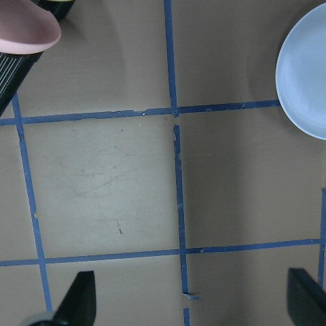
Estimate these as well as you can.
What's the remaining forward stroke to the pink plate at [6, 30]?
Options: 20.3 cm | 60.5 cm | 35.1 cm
20.3 cm
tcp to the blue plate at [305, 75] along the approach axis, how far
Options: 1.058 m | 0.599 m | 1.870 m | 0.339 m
0.339 m
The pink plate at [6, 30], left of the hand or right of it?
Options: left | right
left
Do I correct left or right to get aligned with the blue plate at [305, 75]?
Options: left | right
right
